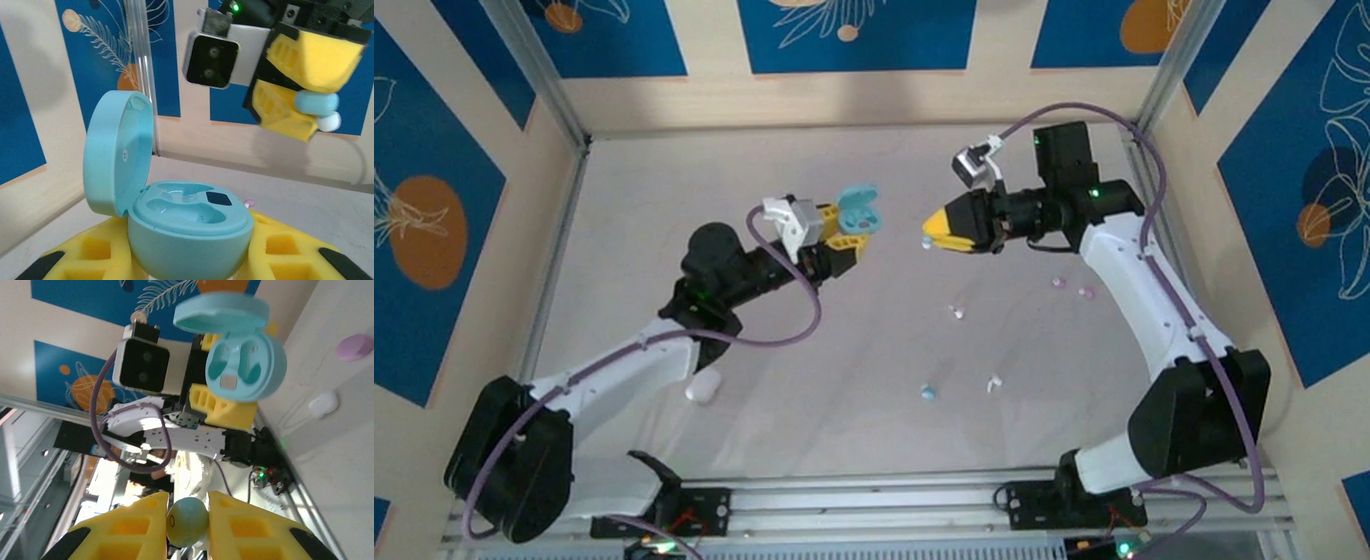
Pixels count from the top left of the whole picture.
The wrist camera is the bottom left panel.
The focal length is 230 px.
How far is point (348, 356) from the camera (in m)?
0.415
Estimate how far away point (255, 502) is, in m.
0.627
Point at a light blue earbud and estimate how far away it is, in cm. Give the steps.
Location: (187, 520)
Endpoints: (187, 497), (187, 546)
Span in the image = 546 - 497 = 49 px
Real span ≈ 1.7 cm
Distance from the camera = focal length × real span / span in the image = 230 × 1.7 / 49 = 8.0 cm
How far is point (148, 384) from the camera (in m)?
0.199
